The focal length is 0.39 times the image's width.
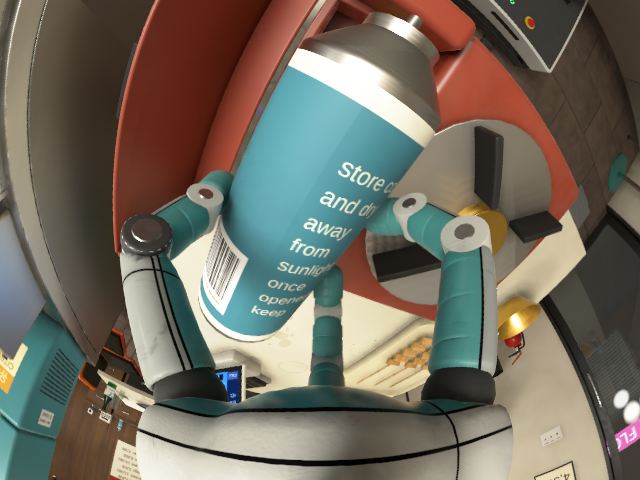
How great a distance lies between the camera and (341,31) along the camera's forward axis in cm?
6.4

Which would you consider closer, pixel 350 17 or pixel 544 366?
pixel 350 17

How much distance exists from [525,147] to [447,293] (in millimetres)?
197

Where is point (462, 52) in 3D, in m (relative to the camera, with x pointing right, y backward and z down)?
(0.101, -0.121, -0.133)

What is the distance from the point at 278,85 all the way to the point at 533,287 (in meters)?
0.581

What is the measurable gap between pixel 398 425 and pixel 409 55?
9.5cm

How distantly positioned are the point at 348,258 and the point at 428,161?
0.114 metres

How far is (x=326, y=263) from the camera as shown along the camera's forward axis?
0.111m

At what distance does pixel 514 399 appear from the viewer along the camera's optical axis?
4.178ft

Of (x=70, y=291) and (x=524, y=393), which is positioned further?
(x=524, y=393)

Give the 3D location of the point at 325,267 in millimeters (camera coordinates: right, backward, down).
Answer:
(3, -115, 13)

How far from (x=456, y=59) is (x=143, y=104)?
8.11 inches

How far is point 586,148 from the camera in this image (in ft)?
2.667

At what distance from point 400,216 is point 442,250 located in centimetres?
2.6

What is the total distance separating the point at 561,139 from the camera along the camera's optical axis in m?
0.821

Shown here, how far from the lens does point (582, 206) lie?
1.050m

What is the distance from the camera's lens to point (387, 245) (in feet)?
0.722

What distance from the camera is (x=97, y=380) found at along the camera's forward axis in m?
1.341

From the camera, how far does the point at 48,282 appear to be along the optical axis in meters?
0.236

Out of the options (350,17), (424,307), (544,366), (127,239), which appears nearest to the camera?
(127,239)

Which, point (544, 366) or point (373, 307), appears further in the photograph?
point (544, 366)

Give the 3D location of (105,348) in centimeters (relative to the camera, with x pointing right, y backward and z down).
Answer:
(-177.6, -137.7, 89.8)

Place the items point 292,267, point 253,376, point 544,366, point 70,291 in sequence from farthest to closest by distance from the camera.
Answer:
point 544,366
point 253,376
point 70,291
point 292,267
